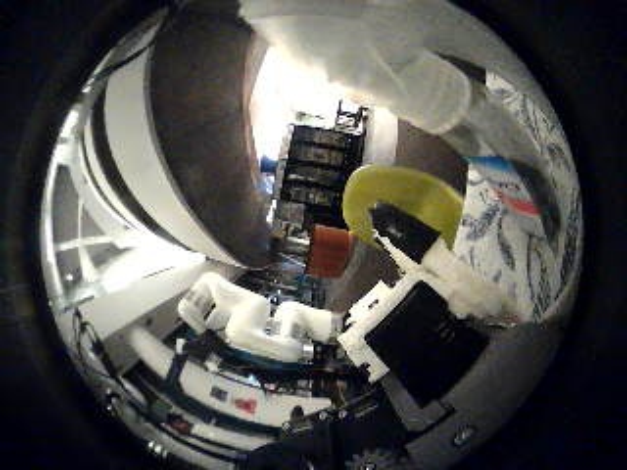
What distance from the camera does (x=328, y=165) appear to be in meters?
3.135

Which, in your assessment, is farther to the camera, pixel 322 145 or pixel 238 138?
pixel 322 145

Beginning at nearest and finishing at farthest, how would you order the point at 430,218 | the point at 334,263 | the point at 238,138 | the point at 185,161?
1. the point at 430,218
2. the point at 185,161
3. the point at 238,138
4. the point at 334,263

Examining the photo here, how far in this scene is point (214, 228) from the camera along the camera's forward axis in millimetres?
2098

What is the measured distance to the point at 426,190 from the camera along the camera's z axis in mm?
543

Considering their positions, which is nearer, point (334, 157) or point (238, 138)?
point (238, 138)

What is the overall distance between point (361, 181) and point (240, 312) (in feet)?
2.230

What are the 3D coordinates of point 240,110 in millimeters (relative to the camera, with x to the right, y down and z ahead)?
(-1089, -1822, 1695)

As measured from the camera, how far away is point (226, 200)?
7.292ft

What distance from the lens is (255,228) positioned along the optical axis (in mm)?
3591

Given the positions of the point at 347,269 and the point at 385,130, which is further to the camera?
the point at 347,269

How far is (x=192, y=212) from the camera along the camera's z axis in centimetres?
157.1

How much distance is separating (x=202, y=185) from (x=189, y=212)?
0.396 meters

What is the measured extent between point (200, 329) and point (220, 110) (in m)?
2.277

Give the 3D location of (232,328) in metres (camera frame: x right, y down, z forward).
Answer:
(-0.191, 0.229, 0.288)

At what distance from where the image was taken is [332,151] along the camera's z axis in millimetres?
3121

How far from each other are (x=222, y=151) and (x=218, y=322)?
2211 millimetres

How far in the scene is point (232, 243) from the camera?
272.6 centimetres

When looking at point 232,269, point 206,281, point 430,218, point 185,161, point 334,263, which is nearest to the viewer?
point 206,281

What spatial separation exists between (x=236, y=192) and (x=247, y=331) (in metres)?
2.637

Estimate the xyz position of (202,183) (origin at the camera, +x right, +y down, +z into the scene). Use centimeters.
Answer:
(-141.9, -63.1, 160.4)

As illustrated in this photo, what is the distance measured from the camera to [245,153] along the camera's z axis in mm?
2318

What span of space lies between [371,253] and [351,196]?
153.1 centimetres
